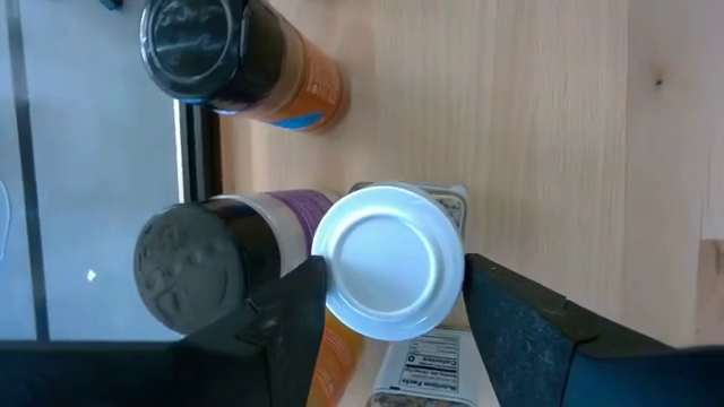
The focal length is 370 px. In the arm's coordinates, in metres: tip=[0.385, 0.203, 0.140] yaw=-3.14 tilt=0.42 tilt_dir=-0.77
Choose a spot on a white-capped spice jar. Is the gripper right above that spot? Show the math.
White-capped spice jar: at (389, 262)
Where the gripper would land: (398, 270)
Error right in the picture: about -0.001 m
Error up in the picture: about 0.004 m
Picture right, in the arm's axes = (cos(yaw), sin(yaw)) = (cos(-3.14), sin(-3.14)) = (-1.000, -0.002)
Picture up, in the arm's axes = (-sin(yaw), cos(yaw)) = (0.002, -1.000)
Move = error right * picture right + error up * picture up = -0.001 * (-1.000, -0.002) + 0.004 * (0.002, -1.000) = (0.001, -0.004) m
New position = tip + move = (0.385, 0.203) + (0.001, -0.004) = (0.386, 0.199) m
Length of the move = sqrt(0.001^2 + (-0.004)^2) = 0.004 m
Lined up (within 0.02 m)? 0.004 < 0.02, so yes
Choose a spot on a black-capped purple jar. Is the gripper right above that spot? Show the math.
Black-capped purple jar: at (194, 269)
Where the gripper would land: (398, 270)
Error right in the picture: about -0.061 m
Error up in the picture: about -0.001 m
Picture right, in the arm's axes = (cos(yaw), sin(yaw)) = (cos(-3.14), sin(-3.14)) = (-1.000, -0.002)
Picture up, in the arm's axes = (-sin(yaw), cos(yaw)) = (0.002, -1.000)
Move = error right * picture right + error up * picture up = -0.061 * (-1.000, -0.002) + (-0.001) * (0.002, -1.000) = (0.061, 0.001) m
New position = tip + move = (0.385, 0.203) + (0.061, 0.001) = (0.446, 0.204) m
Length of the move = sqrt(0.061^2 + 0.001^2) = 0.061 m
Lined up (within 0.02 m)? 0.061 >= 0.02, so no
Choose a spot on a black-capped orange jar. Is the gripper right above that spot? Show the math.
Black-capped orange jar: at (226, 62)
Where the gripper would land: (398, 270)
Error right in the picture: about -0.053 m
Error up in the picture: about 0.063 m
Picture right, in the arm's axes = (cos(yaw), sin(yaw)) = (cos(-3.14), sin(-3.14)) = (-1.000, -0.002)
Picture up, in the arm's axes = (-sin(yaw), cos(yaw)) = (0.002, -1.000)
Move = error right * picture right + error up * picture up = -0.053 * (-1.000, -0.002) + 0.063 * (0.002, -1.000) = (0.053, -0.063) m
New position = tip + move = (0.385, 0.203) + (0.053, -0.063) = (0.438, 0.140) m
Length of the move = sqrt(0.053^2 + (-0.063)^2) = 0.082 m
Lined up (within 0.02 m)? 0.082 >= 0.02, so no
